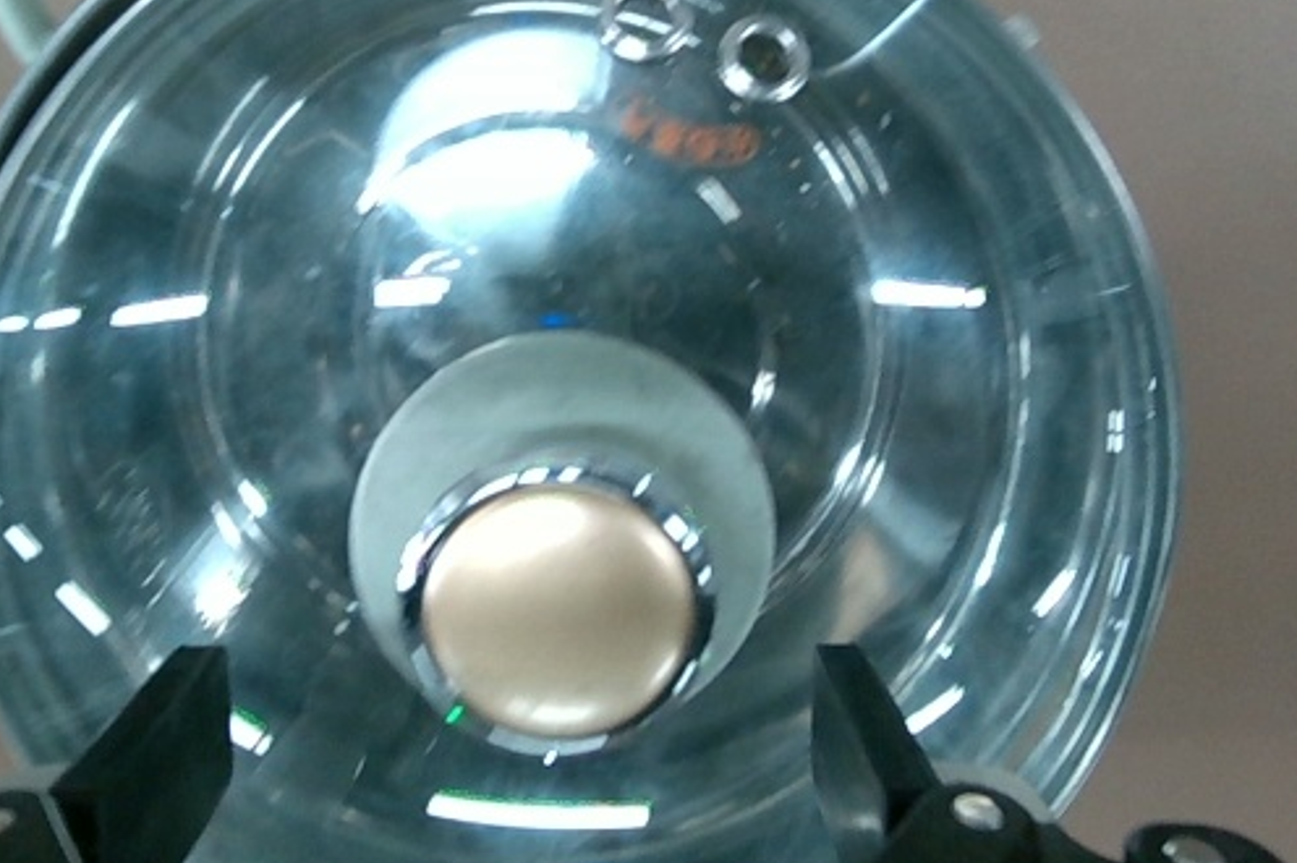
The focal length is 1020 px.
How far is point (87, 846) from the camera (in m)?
0.111
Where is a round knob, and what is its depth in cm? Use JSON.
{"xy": [558, 594], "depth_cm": 13.9}
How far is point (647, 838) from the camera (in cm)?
24.1
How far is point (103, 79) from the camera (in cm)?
18.9
